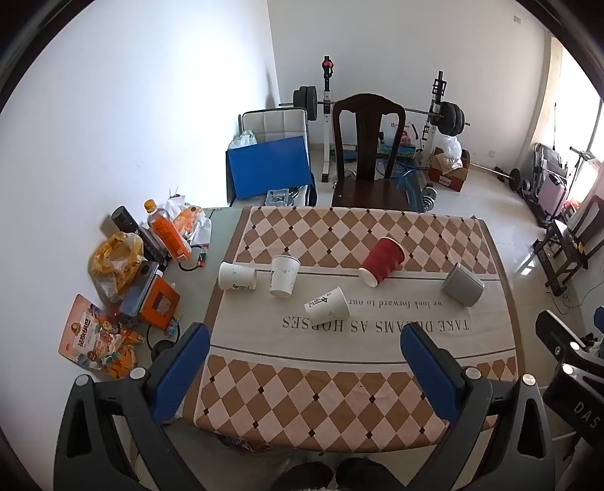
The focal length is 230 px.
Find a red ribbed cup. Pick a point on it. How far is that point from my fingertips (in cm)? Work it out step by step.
Where the fingertips would meet: at (303, 315), depth ≈ 13.1 cm
Red ribbed cup: at (387, 256), depth ≈ 53.7 cm
Forward = object depth - fingertip depth = 53.7 - 13.1 = 40.6 cm
Right of the fingertips ≈ 20.2 cm
Down from the fingertips ≈ -3.1 cm
Total distance = √(forward² + right² + down²) = √(40.6² + 20.2² + (-3.1)²) = 45.5 cm
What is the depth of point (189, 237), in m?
0.698
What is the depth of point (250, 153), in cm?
114.4
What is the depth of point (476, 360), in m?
0.412
